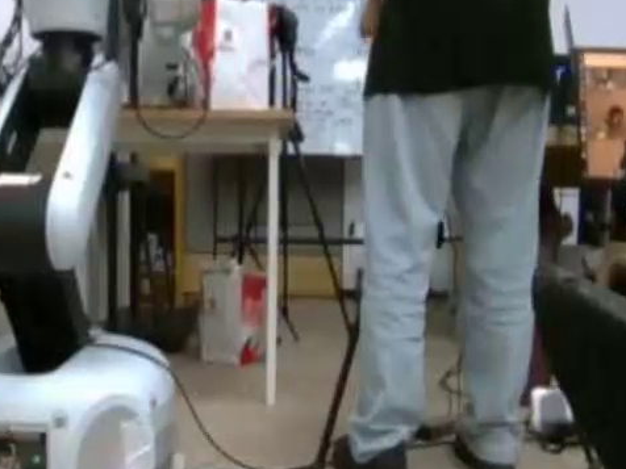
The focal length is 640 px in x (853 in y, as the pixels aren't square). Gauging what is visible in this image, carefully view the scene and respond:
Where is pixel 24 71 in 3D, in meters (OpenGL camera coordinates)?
(-0.602, 0.258, -1.291)

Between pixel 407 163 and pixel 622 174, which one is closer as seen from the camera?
pixel 407 163

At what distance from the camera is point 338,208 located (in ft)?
13.565

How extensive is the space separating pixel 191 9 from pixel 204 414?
2.804 feet

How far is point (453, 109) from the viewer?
4.303 ft

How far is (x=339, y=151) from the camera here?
4050mm

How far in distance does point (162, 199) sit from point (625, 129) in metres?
2.362

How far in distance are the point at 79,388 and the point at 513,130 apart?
0.920 meters

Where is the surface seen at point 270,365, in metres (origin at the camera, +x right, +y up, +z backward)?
(-0.124, -0.282, -1.820)

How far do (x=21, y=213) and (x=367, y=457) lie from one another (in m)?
0.769

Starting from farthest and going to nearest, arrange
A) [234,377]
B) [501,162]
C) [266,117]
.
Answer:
[234,377] > [266,117] > [501,162]

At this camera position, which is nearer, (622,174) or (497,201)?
(497,201)

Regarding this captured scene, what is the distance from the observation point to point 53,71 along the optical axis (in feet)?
4.306

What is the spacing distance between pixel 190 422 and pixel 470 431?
0.711 metres

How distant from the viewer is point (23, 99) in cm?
126.0

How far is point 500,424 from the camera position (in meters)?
1.411

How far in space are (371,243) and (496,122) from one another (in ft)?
0.980

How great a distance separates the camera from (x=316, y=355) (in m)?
2.403

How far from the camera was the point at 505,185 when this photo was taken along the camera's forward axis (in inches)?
54.01

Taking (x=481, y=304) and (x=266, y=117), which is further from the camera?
(x=266, y=117)

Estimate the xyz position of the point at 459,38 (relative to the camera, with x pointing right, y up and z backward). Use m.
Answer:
(0.265, 0.270, -1.269)

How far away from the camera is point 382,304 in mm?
1319

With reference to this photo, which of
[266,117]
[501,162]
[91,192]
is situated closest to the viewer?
[91,192]
